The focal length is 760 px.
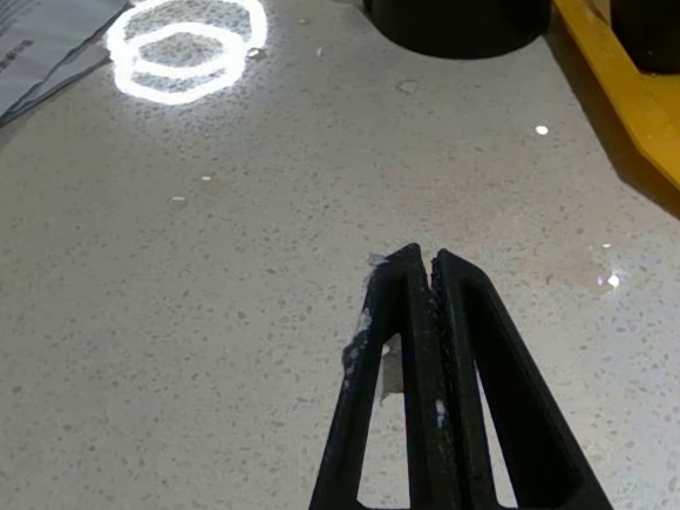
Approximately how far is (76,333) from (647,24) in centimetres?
39.0

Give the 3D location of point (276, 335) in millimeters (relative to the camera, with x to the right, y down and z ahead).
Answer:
(-32, 40, 378)

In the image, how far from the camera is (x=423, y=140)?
1.556 feet

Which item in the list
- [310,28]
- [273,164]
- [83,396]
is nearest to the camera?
[83,396]

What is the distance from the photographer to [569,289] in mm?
390

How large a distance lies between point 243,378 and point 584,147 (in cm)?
25.4

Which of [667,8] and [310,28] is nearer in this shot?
[667,8]

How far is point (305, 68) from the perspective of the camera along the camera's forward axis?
531 mm

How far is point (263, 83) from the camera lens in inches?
20.49

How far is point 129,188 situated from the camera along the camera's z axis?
45.5 cm

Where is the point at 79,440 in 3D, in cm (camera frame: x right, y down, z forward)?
(-12.0, 8.5, 34.3)

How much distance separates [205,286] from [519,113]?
232 millimetres

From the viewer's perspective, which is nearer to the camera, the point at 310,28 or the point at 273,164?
the point at 273,164

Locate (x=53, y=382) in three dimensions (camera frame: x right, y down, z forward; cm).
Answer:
(-13.9, 6.2, 36.5)

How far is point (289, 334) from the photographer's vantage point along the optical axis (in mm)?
377

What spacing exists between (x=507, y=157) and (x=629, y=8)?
0.131 metres

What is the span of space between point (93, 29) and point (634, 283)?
0.420 meters

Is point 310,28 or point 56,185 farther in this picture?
point 310,28

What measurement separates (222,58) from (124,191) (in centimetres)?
14.1

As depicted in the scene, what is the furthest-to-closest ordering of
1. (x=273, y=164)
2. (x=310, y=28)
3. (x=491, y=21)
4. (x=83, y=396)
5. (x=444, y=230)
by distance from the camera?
(x=310, y=28), (x=491, y=21), (x=273, y=164), (x=444, y=230), (x=83, y=396)

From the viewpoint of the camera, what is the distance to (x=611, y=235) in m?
0.413

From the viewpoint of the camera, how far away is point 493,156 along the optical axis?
1.514 ft

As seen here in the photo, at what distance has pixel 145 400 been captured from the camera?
1.168 ft
